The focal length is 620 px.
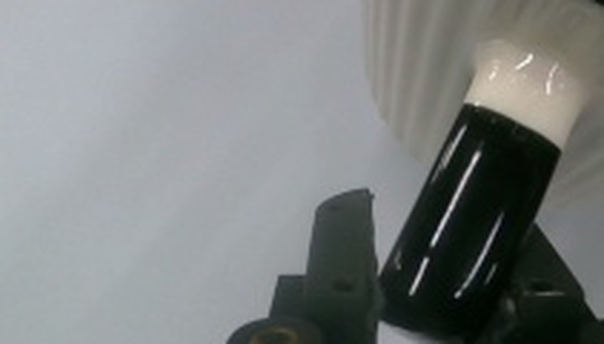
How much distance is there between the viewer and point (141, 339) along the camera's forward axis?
0.199 meters

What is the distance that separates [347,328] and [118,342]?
14.6cm

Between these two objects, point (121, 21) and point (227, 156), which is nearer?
point (227, 156)

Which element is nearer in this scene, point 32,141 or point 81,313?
point 81,313

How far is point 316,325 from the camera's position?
73 millimetres

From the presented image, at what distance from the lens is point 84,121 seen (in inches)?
8.94

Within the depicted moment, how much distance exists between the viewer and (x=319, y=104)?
21.0 centimetres

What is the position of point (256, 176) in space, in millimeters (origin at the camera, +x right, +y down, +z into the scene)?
(-15, 2, 207)

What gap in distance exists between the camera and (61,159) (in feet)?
0.737

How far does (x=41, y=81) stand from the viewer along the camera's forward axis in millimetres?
236

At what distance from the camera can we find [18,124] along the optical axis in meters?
0.232

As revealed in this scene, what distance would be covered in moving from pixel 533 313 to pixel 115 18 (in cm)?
20.6

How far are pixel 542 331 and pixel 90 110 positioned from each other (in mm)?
193

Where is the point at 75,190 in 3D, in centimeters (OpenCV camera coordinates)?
(-7.7, 0.7, 22.0)

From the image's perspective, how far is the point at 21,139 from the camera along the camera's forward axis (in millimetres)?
230

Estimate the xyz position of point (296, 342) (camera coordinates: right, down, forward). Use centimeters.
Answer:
(-0.1, 1.9, 6.9)

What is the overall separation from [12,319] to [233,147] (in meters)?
0.092

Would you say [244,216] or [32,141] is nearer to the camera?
[244,216]

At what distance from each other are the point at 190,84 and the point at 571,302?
17.2cm

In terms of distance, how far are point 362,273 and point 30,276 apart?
0.167 meters

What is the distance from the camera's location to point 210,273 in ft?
0.659
